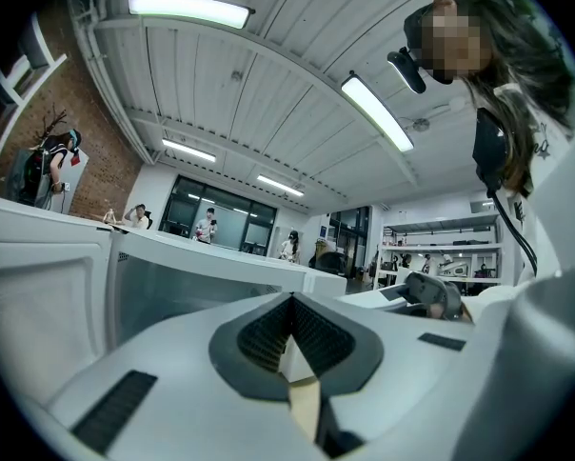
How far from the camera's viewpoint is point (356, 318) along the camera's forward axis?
6.7 centimetres

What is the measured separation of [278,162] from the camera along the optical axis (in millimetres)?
2677

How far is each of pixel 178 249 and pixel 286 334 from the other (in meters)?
0.180

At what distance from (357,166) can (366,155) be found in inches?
12.49

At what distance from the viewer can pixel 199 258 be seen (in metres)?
0.190

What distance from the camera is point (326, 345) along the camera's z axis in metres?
0.069

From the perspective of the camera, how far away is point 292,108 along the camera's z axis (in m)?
1.448

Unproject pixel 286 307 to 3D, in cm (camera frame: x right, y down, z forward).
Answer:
(-0.1, 5.5, 9.7)

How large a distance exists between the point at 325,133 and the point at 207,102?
1.730 m

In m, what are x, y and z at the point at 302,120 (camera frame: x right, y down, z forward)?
(0.190, -1.464, 1.617)

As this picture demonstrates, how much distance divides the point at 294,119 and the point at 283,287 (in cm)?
210.3

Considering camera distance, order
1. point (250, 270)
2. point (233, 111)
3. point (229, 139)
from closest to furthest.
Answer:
point (250, 270), point (233, 111), point (229, 139)

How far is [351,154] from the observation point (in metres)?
2.020

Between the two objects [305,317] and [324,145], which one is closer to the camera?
[305,317]

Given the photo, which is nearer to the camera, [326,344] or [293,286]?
[326,344]

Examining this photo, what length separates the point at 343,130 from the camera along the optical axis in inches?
63.85

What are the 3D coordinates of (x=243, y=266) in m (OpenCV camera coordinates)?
(-0.069, 0.056, 0.216)

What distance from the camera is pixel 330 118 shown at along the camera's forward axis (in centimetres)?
148.7

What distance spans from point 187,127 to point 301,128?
6.357 feet

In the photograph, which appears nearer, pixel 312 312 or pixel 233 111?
pixel 312 312

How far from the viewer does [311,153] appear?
2.238 metres

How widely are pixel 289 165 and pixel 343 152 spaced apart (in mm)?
1087

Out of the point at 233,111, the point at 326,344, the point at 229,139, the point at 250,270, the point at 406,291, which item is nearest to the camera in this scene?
the point at 326,344
